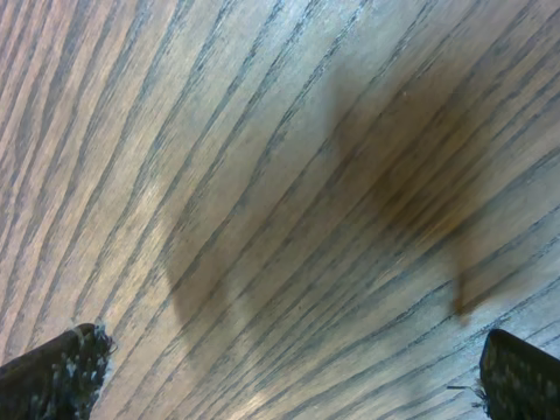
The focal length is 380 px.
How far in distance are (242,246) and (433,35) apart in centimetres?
7.7

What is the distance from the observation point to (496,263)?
0.098 metres

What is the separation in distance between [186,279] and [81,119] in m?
0.060

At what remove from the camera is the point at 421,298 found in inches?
4.19

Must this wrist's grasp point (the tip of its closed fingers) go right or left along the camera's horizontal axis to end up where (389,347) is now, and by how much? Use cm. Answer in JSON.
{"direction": "right", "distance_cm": 2.9}

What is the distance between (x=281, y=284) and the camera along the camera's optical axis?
118mm

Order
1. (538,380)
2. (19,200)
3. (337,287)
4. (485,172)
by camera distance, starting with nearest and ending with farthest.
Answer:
(538,380), (485,172), (337,287), (19,200)

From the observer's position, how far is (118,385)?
0.153m

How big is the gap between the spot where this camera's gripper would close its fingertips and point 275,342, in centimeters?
3.3

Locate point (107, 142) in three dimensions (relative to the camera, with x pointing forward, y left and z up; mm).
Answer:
(120, 53, 21)

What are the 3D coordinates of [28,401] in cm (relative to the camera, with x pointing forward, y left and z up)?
(7.3, 4.7, -3.6)

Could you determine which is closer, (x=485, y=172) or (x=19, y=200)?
(x=485, y=172)

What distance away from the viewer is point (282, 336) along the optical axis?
124 mm

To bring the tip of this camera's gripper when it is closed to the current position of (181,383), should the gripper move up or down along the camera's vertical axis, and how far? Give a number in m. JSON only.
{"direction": "down", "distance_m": 0.030}

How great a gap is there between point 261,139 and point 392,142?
35 mm

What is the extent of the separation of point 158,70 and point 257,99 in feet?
0.099

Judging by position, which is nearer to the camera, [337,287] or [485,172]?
[485,172]

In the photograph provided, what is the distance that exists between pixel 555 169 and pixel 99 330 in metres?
0.157

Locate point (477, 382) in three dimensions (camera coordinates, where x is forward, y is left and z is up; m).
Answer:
(0.110, -0.059, -0.052)

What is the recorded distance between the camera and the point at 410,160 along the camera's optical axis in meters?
0.096

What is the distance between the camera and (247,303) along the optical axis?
0.124m

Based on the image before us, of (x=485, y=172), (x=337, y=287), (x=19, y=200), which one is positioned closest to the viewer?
(x=485, y=172)

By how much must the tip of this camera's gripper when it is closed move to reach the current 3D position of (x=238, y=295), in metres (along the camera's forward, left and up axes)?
(0.029, 0.018, 0.007)

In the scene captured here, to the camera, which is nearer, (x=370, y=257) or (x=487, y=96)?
(x=487, y=96)

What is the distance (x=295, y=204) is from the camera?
109 mm

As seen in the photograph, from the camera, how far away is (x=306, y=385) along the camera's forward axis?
12.8 cm

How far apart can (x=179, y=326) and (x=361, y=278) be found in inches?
2.65
